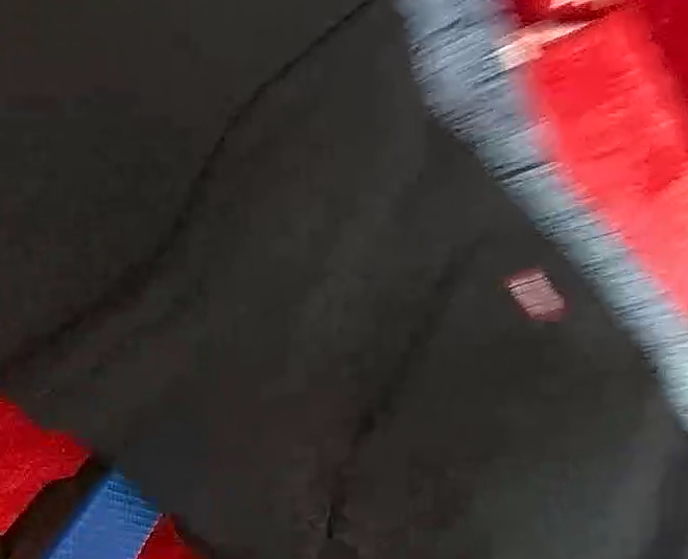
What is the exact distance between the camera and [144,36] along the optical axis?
0.404 ft

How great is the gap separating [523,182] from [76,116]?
5.80 inches

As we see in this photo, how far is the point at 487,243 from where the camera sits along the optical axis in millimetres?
199

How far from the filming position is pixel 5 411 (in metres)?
0.12

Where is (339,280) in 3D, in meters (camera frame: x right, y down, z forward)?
(-0.001, 0.000, 0.160)

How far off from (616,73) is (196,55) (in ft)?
0.76

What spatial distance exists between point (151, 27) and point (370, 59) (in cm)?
6.5

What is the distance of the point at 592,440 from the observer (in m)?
0.21

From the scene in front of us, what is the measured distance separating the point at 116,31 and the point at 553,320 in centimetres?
16.4

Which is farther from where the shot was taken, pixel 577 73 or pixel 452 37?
pixel 577 73

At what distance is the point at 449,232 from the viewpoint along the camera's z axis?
0.622 feet

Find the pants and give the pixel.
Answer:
(286, 242)

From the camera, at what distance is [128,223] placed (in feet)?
0.40

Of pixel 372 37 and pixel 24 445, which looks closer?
pixel 24 445

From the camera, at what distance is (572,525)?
20.5 cm

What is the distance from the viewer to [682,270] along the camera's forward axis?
331 millimetres

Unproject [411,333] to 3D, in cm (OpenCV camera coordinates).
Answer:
(1.9, 1.5, 17.8)

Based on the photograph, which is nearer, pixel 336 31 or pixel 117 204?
pixel 117 204
